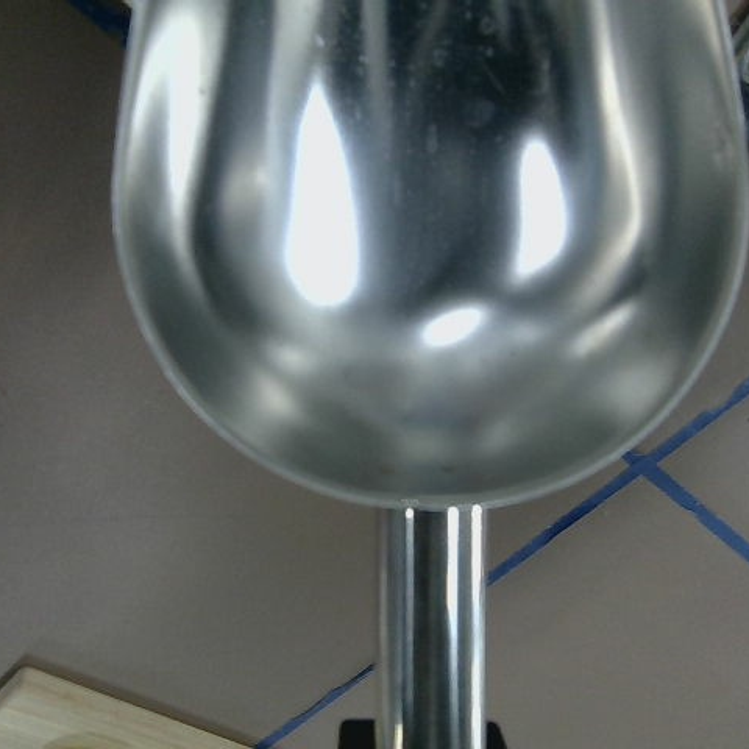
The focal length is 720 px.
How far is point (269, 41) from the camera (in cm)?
12.2
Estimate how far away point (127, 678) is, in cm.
45.7
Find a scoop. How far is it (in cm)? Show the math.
Position in the image: (431, 234)
Opposite edges: (167, 373), (696, 373)
Size in pixels = 696 - 167 = 529 px
True size ≈ 9.2 cm
Distance = focal length · true size / size in pixels = 720 · 9.2 / 529 = 12.5 cm
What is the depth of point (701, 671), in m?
0.529
